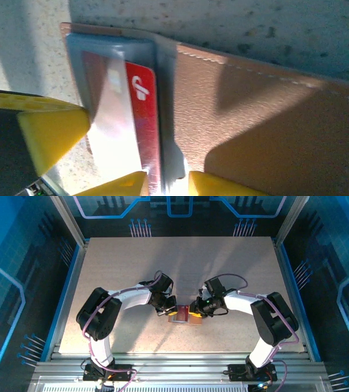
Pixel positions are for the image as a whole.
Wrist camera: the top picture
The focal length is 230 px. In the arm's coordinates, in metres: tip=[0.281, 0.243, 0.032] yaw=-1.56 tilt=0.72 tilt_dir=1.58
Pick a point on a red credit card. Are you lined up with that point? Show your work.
Red credit card: pixel (143, 107)
Where the gripper would land if lowered vertically: (183, 168)
Gap right in the image ≈ -0.019 m
Gap up in the image ≈ 0.026 m
Image right, in the arm's axes = (cos(yaw), sin(yaw)) = (cos(-1.56), sin(-1.56)) = (0.011, -1.000)
Image up, in the arm's axes = (-sin(yaw), cos(yaw)) = (1.000, 0.011)
Move = gap right × image right + gap up × image up = -0.019 × (0.011, -1.000) + 0.026 × (1.000, 0.011) = (0.026, 0.019) m
New position = tip + move = (0.281, 0.243) + (0.026, 0.019) = (0.307, 0.262) m
Length of the move = √(0.026² + 0.019²) = 0.032 m
Lined up (within 0.02 m)? 0.032 ≥ 0.02, so no
